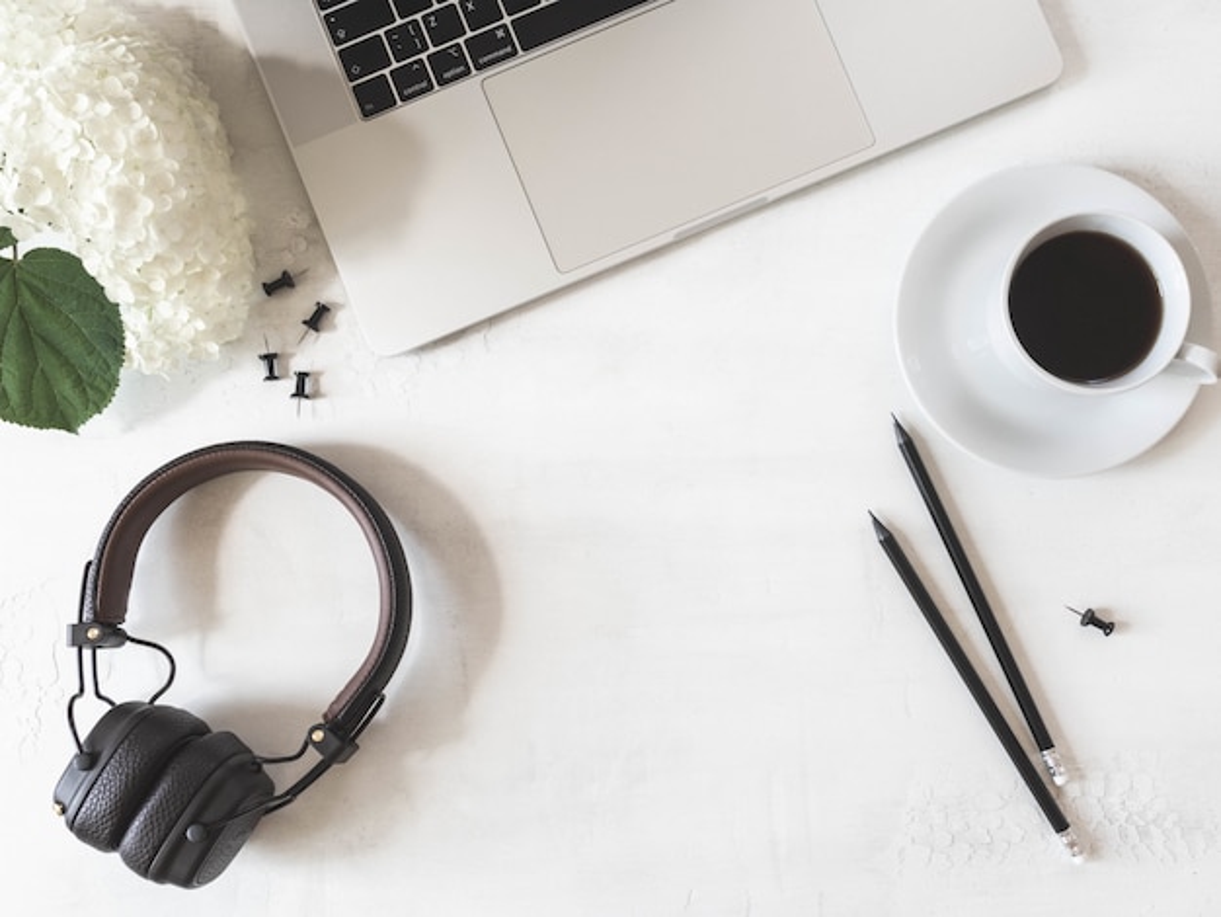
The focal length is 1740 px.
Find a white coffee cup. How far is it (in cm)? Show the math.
Location: (1097, 307)
Opposite edges: (997, 293), (1216, 354)
Size in the image = sqrt((1216 - 997)^2 + (354 - 293)^2) = 227 px
True size: about 10.1 cm
Depth = focal length * true size / size in the image = 1740 * 10.1 / 227 = 77.4 cm
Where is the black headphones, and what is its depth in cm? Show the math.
Location: (172, 748)
Opposite edges: (133, 869), (305, 455)
Size in the image = sqrt((305 - 133)^2 + (869 - 455)^2) = 448 px
True size: about 20.1 cm
Depth = focal length * true size / size in the image = 1740 * 20.1 / 448 = 78.1 cm
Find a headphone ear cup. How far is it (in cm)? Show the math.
Location: (197, 812)
Opposite edges: (145, 877), (248, 748)
Size in the image = sqrt((248 - 145)^2 + (877 - 748)^2) = 165 px
True size: about 7.4 cm
Depth = focal length * true size / size in the image = 1740 * 7.4 / 165 = 78.0 cm
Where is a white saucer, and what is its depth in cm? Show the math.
Location: (966, 346)
Opposite edges: (985, 182), (1063, 475)
Size in the image = sqrt((1063 - 985)^2 + (475 - 182)^2) = 303 px
True size: about 13.9 cm
Depth = focal length * true size / size in the image = 1740 * 13.9 / 303 = 79.8 cm
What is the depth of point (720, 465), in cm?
83.2
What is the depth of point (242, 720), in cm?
83.7
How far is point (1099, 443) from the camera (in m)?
0.80
